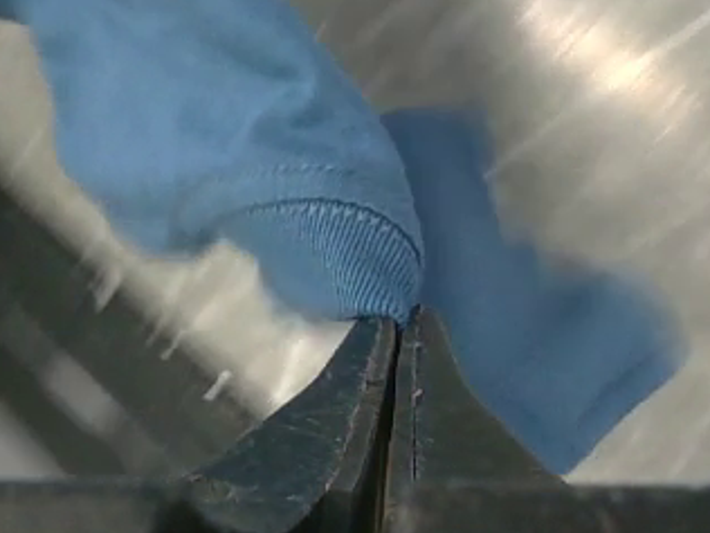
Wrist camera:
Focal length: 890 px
the camera and pixel (308, 439) more than 9 inches apart?
=> No.
the camera and pixel (663, 244) more than 23 inches apart?
=> No.
the camera and pixel (122, 423) more than 10 inches apart?
=> Yes.
the camera and pixel (10, 430) more than 49 inches apart?
=> No.
